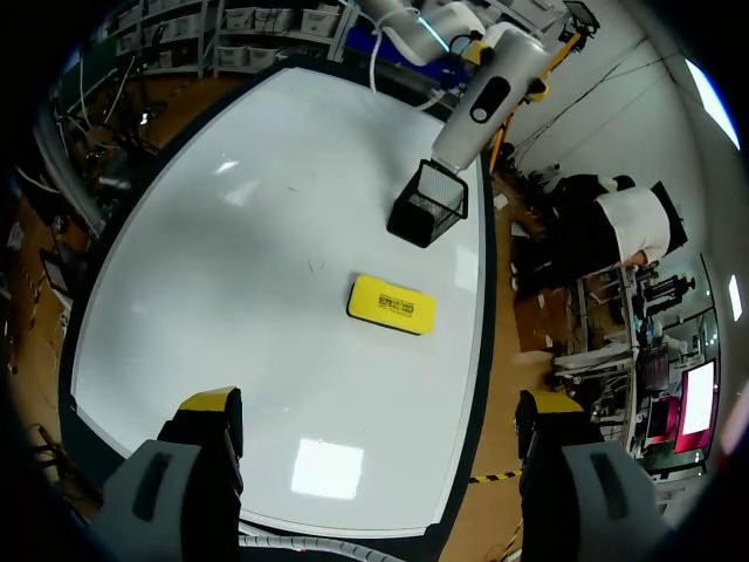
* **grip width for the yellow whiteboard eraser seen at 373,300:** 5.0 centimetres
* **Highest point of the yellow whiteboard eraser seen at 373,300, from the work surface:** 2.4 centimetres
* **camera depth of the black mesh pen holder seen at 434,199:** 35.5 centimetres
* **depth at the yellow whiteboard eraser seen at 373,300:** 29.3 centimetres
